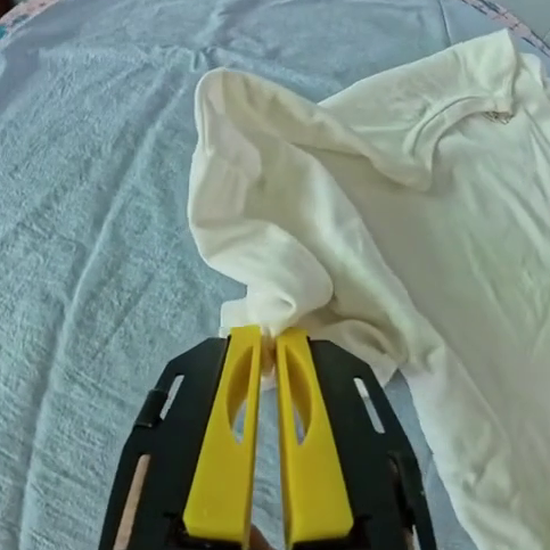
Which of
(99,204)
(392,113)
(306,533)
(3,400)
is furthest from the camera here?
(392,113)

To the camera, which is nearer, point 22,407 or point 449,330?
point 22,407

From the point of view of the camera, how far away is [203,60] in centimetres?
37.5

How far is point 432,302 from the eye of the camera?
11.38 inches

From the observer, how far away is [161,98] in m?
0.34

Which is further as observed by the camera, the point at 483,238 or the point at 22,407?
the point at 483,238

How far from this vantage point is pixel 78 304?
253 mm

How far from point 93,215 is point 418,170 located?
0.34 m

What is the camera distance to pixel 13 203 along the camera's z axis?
280 mm

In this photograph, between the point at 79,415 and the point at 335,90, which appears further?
the point at 335,90

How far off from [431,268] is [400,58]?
36.5 centimetres

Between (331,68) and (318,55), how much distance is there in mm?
36

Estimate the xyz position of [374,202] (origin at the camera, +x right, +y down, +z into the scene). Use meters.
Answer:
(0.099, -0.076, 0.318)

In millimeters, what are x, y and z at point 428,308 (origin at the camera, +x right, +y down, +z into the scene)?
(147, 27, 287)

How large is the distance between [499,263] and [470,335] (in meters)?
0.10

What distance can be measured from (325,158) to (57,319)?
0.30 m

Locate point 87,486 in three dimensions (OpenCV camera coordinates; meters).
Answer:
(-0.159, 0.169, 0.200)

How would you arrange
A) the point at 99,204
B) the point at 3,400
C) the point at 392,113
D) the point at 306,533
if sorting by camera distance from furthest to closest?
1. the point at 392,113
2. the point at 99,204
3. the point at 3,400
4. the point at 306,533

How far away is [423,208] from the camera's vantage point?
325 mm

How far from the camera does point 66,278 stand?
0.26m

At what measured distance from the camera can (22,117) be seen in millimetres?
321

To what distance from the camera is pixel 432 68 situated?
43.3cm

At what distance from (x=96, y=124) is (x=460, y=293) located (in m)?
0.44
